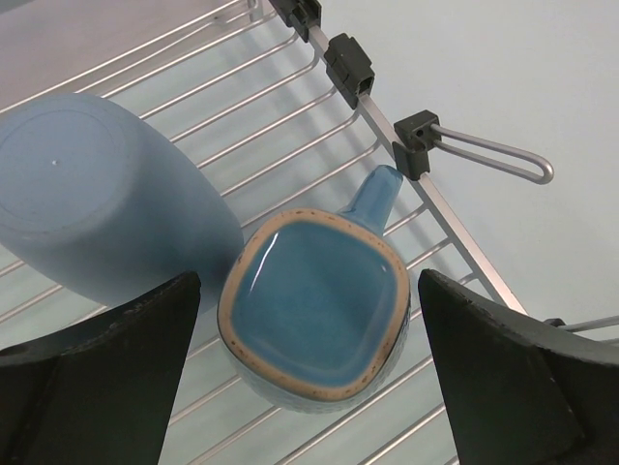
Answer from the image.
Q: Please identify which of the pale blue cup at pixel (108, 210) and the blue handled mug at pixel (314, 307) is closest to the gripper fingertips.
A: blue handled mug
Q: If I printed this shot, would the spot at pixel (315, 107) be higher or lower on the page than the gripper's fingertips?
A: higher
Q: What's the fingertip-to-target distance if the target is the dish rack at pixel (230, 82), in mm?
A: 203
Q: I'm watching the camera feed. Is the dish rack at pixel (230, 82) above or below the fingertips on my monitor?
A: above
